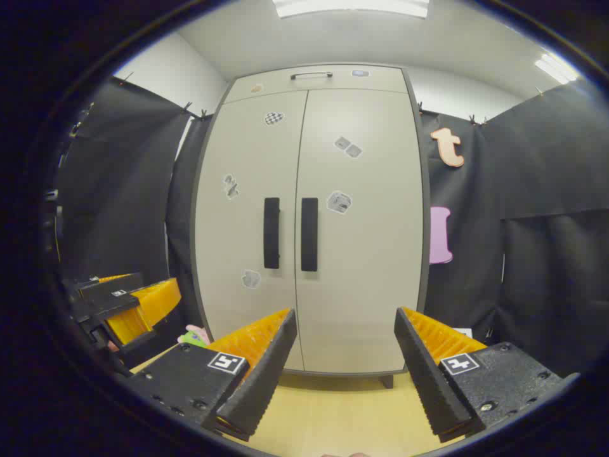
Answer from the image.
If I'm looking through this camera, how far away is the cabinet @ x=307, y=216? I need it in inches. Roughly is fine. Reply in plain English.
Estimated at 14 inches.
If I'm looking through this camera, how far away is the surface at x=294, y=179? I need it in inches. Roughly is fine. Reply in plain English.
Estimated at 16 inches.
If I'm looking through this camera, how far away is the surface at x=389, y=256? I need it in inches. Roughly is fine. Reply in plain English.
Estimated at 14 inches.
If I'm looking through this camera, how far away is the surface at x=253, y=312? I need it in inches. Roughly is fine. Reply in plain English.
Estimated at 16 inches.
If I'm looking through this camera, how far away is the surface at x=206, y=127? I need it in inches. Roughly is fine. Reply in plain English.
Estimated at 41 inches.
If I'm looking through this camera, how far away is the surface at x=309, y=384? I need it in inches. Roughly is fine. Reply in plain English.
Estimated at 18 inches.
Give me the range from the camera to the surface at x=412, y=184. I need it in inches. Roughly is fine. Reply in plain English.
The camera is 14 inches from the surface at x=412, y=184.
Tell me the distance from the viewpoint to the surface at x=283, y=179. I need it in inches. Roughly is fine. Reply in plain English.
About 16 inches from the camera.
